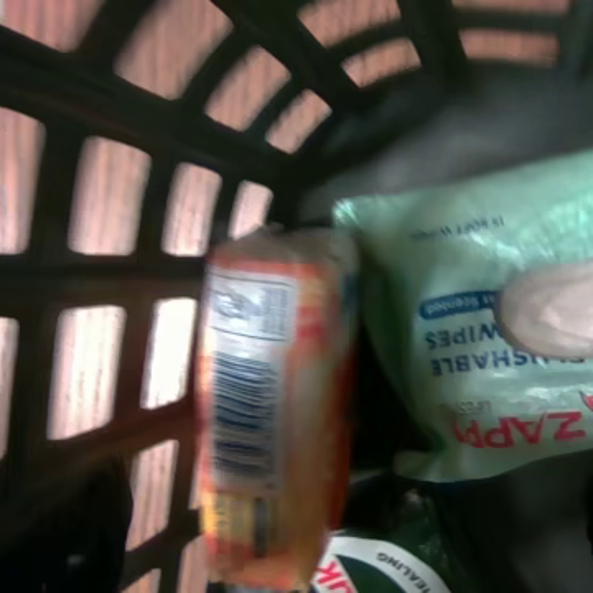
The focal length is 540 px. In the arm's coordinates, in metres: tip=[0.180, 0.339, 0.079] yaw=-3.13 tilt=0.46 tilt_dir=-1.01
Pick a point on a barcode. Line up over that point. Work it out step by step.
Barcode: at (244, 378)
Going straight down, the gripper lands at: (388, 422)
Offset right in the image ≈ -0.023 m
Offset up in the image ≈ 0.017 m
Image right, in the arm's axes = (cos(yaw), sin(yaw)) = (cos(-3.13), sin(-3.13)) = (-1.000, -0.012)
Image up, in the arm's axes = (-sin(yaw), cos(yaw)) = (0.012, -1.000)
Move = offset right · image right + offset up · image up = -0.023 · (-1.000, -0.012) + 0.017 · (0.012, -1.000) = (0.023, -0.017) m
Target = tip + move = (0.180, 0.339) + (0.023, -0.017) = (0.203, 0.322) m
Distance to move = √(0.023² + (-0.017)²) = 0.029 m
Lined up to begin with (within 0.02 m)? 0.029 ≥ 0.02, so no
